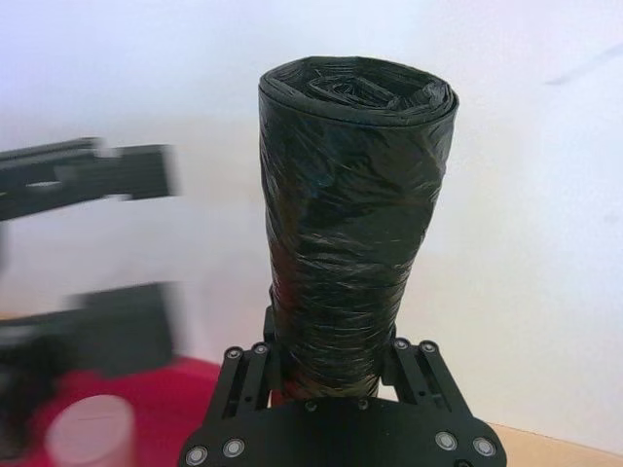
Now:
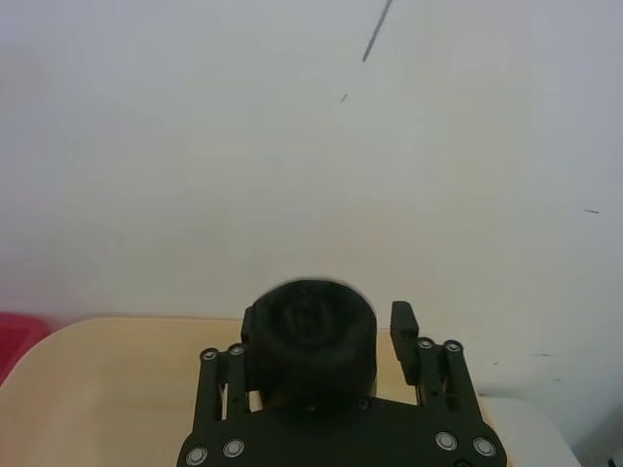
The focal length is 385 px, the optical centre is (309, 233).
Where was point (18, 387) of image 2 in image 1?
hidden
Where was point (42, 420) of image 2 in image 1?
out of view
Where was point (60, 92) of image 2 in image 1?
hidden
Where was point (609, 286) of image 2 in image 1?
out of view
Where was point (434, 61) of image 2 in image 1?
out of view
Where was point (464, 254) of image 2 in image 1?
out of view
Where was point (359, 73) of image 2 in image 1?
out of view
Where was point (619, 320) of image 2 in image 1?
out of view
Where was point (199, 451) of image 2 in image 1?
on the gripper
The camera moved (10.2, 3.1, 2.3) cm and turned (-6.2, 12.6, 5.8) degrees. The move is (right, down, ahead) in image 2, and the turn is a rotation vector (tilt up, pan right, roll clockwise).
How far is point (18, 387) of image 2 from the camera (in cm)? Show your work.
Match in image 1: hidden, so can't triangulate
Estimated depth: about 25.9 cm
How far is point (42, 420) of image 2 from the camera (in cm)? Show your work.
Match in image 1: out of view, so can't triangulate
Estimated depth: about 29.0 cm
